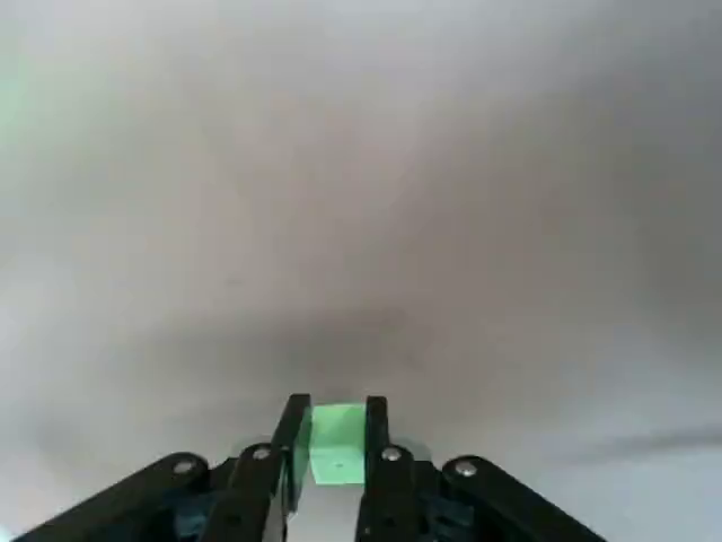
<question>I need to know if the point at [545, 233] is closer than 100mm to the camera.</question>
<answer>no</answer>
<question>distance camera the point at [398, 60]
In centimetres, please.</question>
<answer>approx. 13.9cm</answer>
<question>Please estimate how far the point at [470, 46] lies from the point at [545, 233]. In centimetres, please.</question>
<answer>approx. 6.3cm</answer>
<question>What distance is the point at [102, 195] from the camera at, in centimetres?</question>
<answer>approx. 20.8cm</answer>
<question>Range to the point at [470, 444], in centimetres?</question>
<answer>approx. 18.7cm</answer>
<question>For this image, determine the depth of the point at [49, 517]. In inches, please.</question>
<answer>approx. 15.1in</answer>
